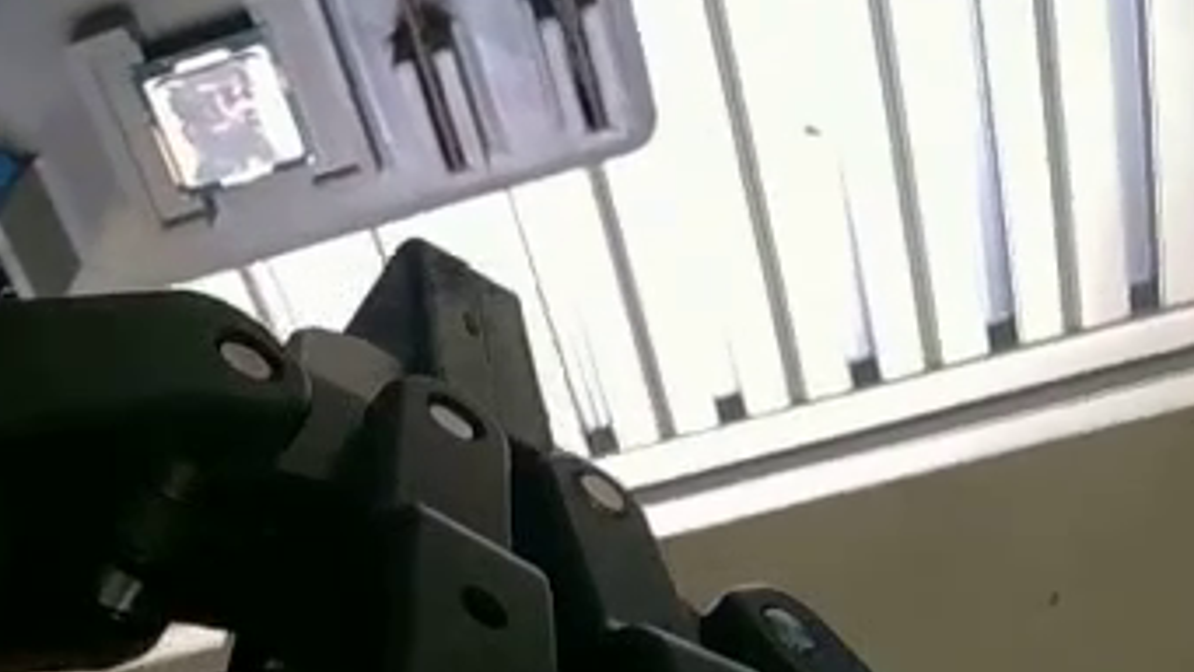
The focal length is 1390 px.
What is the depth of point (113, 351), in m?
0.10
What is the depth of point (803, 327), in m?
0.40
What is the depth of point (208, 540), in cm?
10.9
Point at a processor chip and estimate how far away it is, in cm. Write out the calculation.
Location: (222, 103)
Edges: (202, 50), (247, 183)
Size in the image = √((247 - 202)² + (183 - 50)²) = 140 px
Actual size ≈ 3.5 cm
Depth = focal length · actual size / size in the image = 1390 · 3.5 / 140 = 34.8 cm
